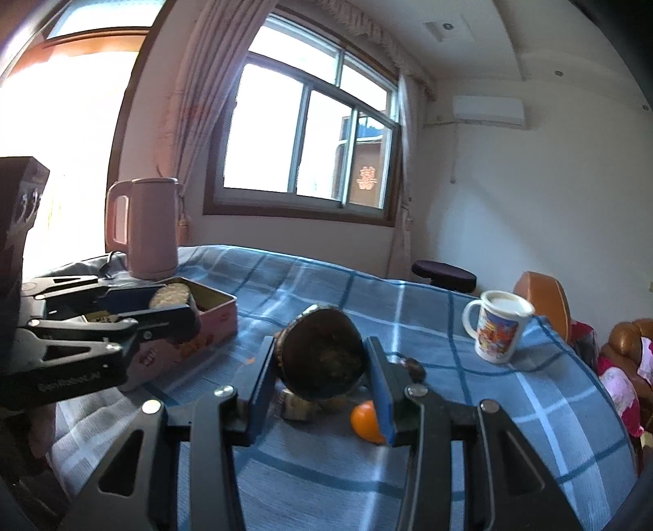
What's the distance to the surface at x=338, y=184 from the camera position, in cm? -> approx. 196.1 cm
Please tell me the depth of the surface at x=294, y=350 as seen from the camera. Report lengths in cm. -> approx. 10.0 cm
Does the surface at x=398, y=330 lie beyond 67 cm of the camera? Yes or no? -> no
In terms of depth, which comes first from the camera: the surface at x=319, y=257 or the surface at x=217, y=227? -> the surface at x=217, y=227
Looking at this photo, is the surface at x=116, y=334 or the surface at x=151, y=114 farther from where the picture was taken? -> the surface at x=151, y=114
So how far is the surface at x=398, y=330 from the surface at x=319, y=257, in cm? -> approx. 152.9 cm
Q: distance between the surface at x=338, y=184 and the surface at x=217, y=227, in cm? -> approx. 110.3 cm
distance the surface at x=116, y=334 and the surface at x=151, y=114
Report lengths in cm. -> approx. 131.3 cm
